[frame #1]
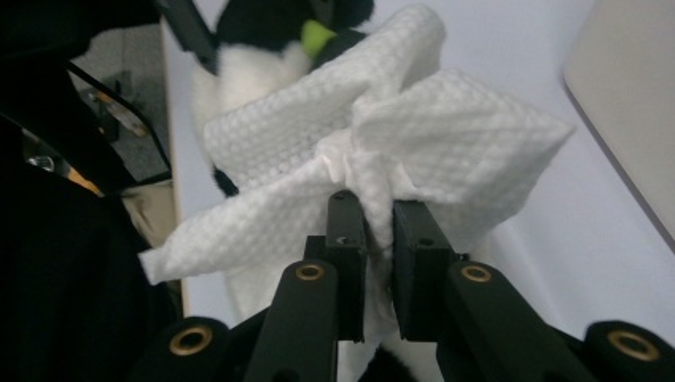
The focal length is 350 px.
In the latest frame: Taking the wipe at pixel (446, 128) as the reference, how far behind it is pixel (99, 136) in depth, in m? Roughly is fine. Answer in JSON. {"estimate_m": 0.40}
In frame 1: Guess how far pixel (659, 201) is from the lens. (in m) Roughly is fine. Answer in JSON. {"estimate_m": 0.21}
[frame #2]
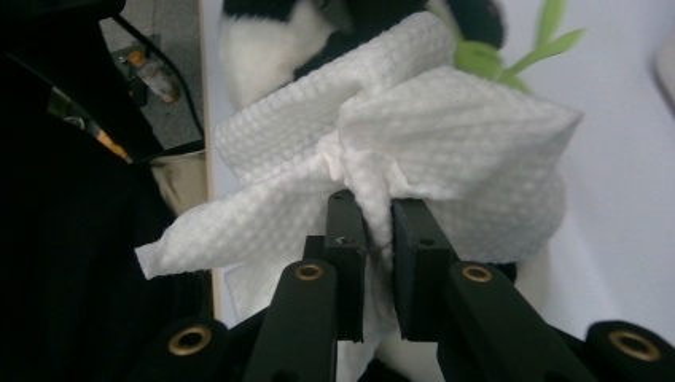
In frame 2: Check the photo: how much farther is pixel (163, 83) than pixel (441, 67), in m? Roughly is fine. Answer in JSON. {"estimate_m": 1.07}
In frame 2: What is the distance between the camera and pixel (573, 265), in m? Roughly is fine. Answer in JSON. {"estimate_m": 0.21}
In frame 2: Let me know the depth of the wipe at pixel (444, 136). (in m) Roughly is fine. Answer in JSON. {"estimate_m": 0.09}
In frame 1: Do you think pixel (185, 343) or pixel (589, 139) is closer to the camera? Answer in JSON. {"estimate": "pixel (185, 343)"}
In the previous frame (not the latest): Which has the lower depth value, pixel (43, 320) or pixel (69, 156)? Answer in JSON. {"estimate": "pixel (43, 320)"}
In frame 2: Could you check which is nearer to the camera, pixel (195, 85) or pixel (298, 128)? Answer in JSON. {"estimate": "pixel (298, 128)"}
